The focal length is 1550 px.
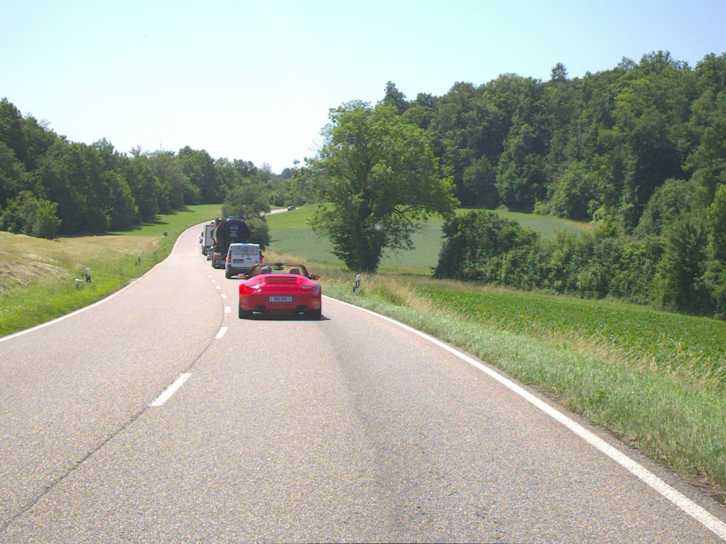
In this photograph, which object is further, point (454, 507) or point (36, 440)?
point (36, 440)

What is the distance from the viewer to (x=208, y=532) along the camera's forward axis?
830 centimetres

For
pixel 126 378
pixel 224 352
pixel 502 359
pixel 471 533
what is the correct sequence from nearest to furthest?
pixel 471 533 < pixel 126 378 < pixel 502 359 < pixel 224 352

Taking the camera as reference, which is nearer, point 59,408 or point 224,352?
point 59,408

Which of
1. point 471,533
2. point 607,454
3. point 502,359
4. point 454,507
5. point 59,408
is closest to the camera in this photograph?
point 471,533

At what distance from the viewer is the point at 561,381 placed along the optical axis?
17563 millimetres

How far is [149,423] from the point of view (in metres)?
13.7

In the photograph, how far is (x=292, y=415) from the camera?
47.1 ft

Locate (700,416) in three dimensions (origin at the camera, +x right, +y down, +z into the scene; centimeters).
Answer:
(293, 125, 1348)

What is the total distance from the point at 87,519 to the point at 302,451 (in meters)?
3.12

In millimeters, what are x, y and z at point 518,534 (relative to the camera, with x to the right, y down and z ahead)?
(853, 1427, 8493)

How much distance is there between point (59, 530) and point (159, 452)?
3.31 meters

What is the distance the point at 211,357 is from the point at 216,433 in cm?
922

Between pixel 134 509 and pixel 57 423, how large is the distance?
15.6ft

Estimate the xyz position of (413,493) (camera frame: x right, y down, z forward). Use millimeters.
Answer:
(323, 1404, 9898)

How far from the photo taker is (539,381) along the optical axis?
17.9 m

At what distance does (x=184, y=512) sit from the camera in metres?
9.04

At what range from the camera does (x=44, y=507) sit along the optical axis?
30.2 ft

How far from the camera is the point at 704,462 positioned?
10.9 m

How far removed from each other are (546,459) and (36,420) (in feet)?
16.0

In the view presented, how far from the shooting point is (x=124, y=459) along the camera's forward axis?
11323 mm

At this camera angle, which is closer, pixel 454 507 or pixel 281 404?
pixel 454 507

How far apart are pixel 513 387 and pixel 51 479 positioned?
26.7 ft
